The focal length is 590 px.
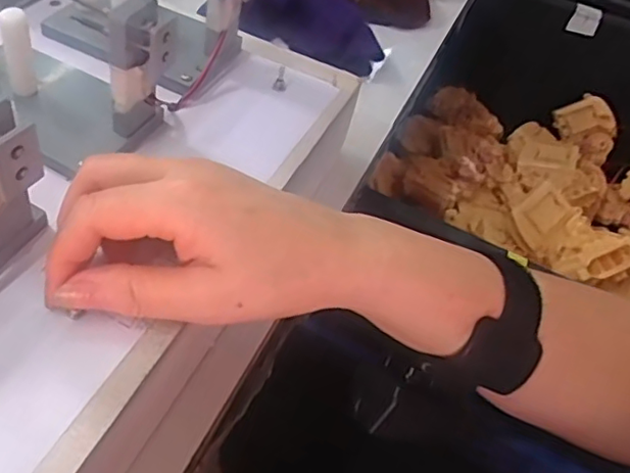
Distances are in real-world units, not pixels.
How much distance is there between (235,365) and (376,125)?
0.260 m

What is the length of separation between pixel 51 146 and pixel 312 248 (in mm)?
166

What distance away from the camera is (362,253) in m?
0.265

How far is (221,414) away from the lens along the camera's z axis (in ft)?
1.044

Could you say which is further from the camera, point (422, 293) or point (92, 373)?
point (422, 293)

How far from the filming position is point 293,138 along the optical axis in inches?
13.88

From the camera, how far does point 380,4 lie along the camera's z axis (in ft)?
1.954

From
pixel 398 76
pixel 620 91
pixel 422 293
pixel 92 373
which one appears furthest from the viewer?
pixel 620 91

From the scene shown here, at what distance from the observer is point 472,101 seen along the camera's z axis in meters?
0.987

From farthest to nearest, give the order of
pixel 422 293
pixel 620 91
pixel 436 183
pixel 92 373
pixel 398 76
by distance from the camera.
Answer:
1. pixel 620 91
2. pixel 436 183
3. pixel 398 76
4. pixel 422 293
5. pixel 92 373

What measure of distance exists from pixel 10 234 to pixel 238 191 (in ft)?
0.350

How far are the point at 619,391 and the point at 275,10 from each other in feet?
1.275

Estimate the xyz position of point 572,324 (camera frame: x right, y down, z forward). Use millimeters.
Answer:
(118, 39, 313)

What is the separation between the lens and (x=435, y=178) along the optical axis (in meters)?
0.812

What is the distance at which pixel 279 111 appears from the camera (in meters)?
0.367

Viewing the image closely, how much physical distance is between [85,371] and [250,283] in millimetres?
77

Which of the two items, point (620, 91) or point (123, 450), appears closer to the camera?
point (123, 450)

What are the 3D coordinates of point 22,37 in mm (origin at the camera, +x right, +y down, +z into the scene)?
(-156, -107, 290)

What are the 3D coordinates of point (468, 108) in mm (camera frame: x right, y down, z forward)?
(236, -205, 980)

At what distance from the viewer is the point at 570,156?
2.878 ft

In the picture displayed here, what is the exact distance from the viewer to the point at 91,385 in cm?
23.7

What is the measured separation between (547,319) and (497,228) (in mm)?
475

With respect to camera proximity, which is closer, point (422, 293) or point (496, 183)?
point (422, 293)
